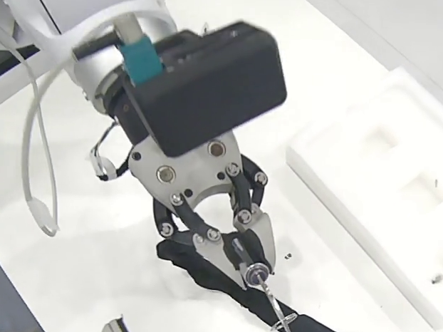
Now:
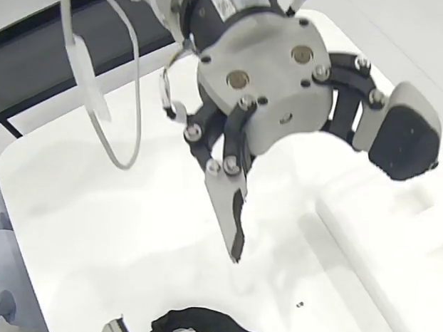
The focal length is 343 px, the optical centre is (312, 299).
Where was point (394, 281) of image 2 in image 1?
[374, 219]
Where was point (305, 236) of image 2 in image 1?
[281, 190]
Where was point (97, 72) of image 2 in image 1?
[22, 55]
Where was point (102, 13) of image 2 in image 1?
out of view
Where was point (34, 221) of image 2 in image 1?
out of view
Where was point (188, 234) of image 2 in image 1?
hidden
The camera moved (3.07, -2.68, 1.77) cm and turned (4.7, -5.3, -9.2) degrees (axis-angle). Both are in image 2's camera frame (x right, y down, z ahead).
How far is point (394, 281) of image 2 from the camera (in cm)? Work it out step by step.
In image 1: (374, 219)
Lens distortion: small
With the camera's turn undone = (374, 219) rotated by (-4.7, 5.3, 9.2) degrees = (416, 260)
Shift in x = 416 − 394 = 22 px
Pixels from centre = 416 − 312 = 104 px
Depth = (focal length × move right − pixels from centre × move ahead) / shift = (343 × 3.07 − 104 × 1.77) / 22 = (1053.01 − 184.08) / 22 = 868.93 / 22 = 39.5 cm
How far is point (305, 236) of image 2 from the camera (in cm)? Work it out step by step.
In image 1: (281, 190)
Lens distortion: small
With the camera's turn undone = (281, 190) rotated by (-4.7, 5.3, 9.2) degrees = (328, 219)
Shift in x = 328 − 305 = 23 px
Pixels from centre = 328 − 312 = 16 px
Depth = (focal length × move right − pixels from centre × move ahead) / shift = (343 × 3.07 − 16 × 1.77) / 23 = (1053.01 − 28.32) / 23 = 1024.69 / 23 = 44.6 cm
